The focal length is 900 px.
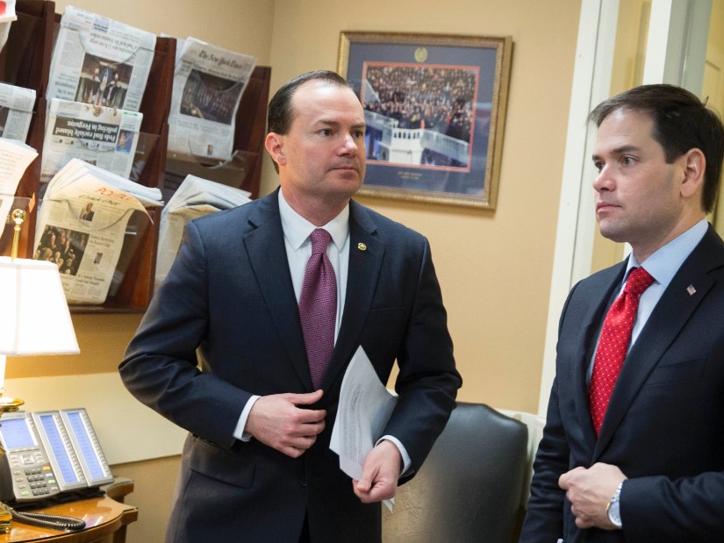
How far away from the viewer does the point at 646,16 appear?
8.30ft

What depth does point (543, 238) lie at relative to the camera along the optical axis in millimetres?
2990

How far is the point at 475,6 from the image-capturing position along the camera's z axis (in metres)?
3.08

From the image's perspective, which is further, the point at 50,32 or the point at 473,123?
the point at 473,123

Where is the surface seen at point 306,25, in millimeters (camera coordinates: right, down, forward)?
(-205, -912, 3332)

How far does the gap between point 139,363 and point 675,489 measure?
108cm

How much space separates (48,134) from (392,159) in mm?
1196

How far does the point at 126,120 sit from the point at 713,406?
1.89m

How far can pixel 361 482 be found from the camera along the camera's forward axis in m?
1.76

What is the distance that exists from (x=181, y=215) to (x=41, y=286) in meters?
0.75

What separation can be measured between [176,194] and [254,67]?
22.3 inches

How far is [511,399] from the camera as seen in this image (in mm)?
3030

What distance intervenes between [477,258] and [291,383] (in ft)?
4.49

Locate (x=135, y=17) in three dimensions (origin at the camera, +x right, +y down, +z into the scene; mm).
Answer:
(-716, -805, 2841)

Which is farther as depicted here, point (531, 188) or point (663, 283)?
point (531, 188)

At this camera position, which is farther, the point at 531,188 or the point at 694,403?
the point at 531,188

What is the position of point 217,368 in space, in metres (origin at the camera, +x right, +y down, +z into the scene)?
(-0.31, 0.21, 1.92)

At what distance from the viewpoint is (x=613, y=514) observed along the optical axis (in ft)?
4.72

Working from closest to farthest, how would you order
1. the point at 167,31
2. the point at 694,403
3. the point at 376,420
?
the point at 694,403, the point at 376,420, the point at 167,31

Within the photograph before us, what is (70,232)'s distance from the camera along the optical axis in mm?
2565

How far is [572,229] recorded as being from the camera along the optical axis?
2856 millimetres

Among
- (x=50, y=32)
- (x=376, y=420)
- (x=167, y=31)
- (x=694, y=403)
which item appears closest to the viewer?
(x=694, y=403)

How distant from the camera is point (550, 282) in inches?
117
